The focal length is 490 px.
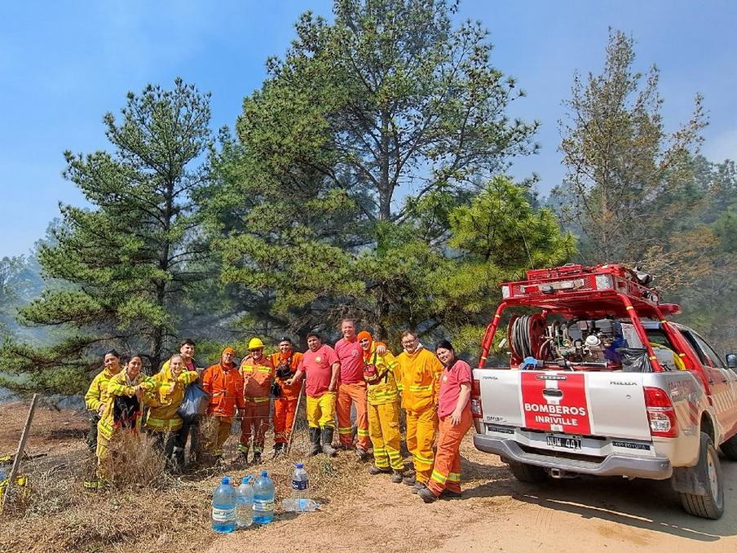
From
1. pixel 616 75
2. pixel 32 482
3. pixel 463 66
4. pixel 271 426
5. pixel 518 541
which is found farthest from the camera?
pixel 616 75

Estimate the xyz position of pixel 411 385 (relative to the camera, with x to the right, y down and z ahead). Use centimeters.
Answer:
(49, 124, 556)

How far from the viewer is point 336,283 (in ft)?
33.7

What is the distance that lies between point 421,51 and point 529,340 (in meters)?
10.1

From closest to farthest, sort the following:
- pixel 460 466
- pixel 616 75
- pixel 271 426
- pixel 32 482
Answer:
pixel 32 482, pixel 460 466, pixel 271 426, pixel 616 75

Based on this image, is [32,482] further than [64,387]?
No

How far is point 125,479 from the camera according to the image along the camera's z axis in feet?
16.6

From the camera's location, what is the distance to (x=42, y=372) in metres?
13.1

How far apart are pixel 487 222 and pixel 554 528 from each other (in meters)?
6.05

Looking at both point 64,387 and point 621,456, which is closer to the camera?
point 621,456

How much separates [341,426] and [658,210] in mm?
15846

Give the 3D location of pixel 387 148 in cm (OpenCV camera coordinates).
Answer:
(49, -332, 1263)

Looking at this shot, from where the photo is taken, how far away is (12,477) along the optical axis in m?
4.49

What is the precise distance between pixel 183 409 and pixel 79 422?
51.0ft

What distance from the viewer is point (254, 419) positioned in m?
7.14

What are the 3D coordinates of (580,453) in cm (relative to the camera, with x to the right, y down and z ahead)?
(185, 155, 428)

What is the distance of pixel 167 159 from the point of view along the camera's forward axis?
46.6ft

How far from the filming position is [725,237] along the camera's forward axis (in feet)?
97.7

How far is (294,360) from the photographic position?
25.5 feet

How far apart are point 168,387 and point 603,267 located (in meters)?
5.09

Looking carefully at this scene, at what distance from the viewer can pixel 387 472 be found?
245 inches

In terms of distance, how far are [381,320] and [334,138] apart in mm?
5096

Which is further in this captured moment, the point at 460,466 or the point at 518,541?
the point at 460,466
